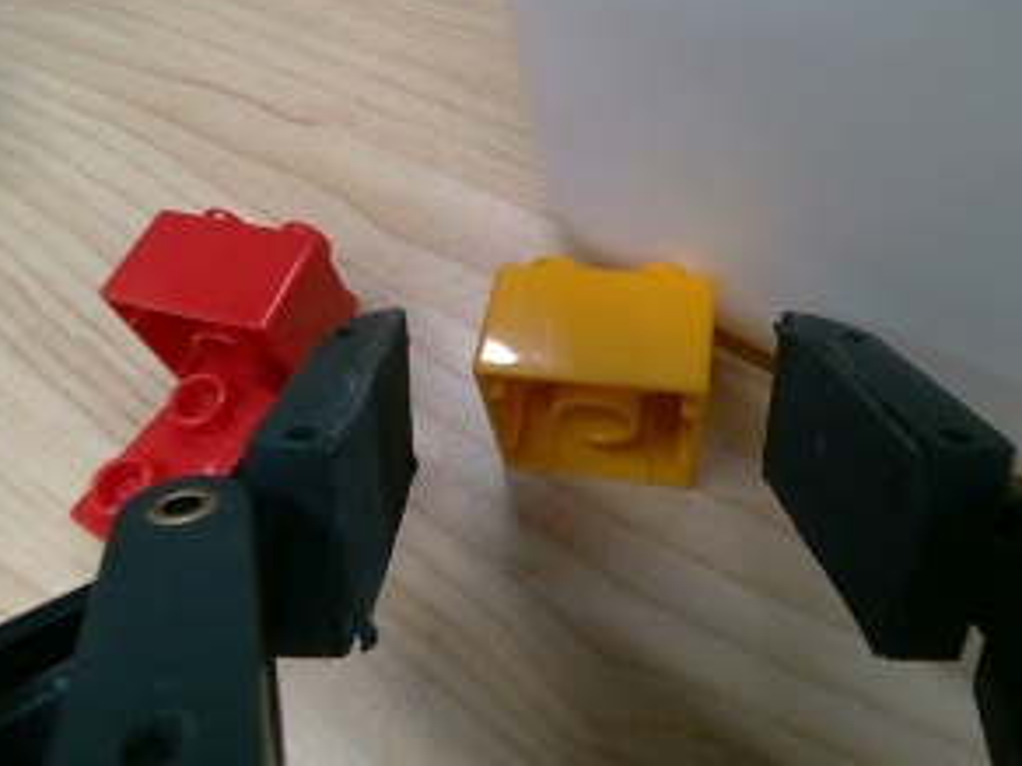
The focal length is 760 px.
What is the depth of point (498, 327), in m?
0.09
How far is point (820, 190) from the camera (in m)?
0.09
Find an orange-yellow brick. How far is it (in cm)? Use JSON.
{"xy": [596, 376], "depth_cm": 10.3}
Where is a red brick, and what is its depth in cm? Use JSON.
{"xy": [218, 337], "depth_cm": 12.3}
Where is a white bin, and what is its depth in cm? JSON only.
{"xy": [929, 152], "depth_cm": 7.6}
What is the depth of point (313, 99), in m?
0.19
